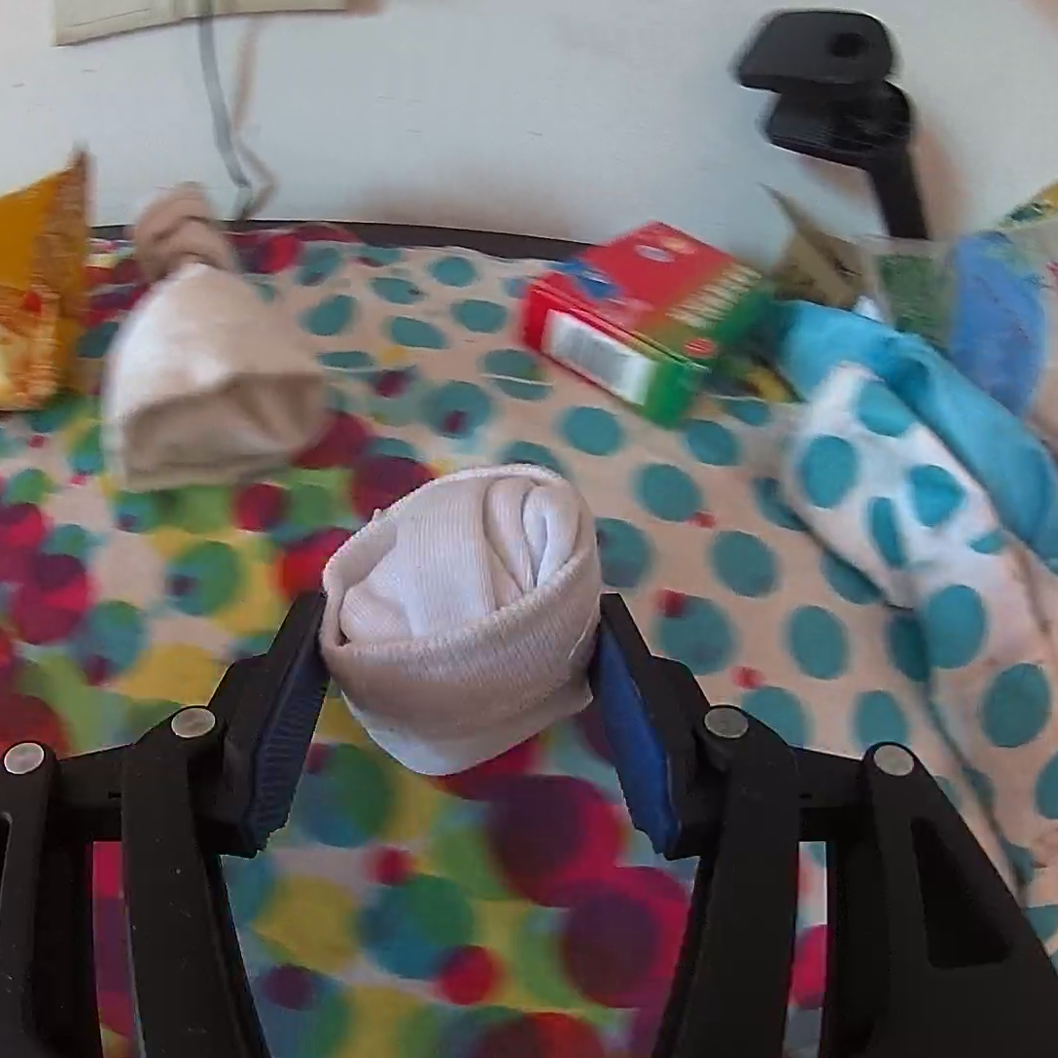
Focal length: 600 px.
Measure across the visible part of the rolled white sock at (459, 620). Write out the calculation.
Physical size ≈ 5.3 cm
Endpoints: (335, 688), (597, 547)
Size in pixels = √((597 - 335)² + (688 - 547)²) = 298 px
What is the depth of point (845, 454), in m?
0.166
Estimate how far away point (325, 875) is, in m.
0.102
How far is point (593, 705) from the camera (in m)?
0.135
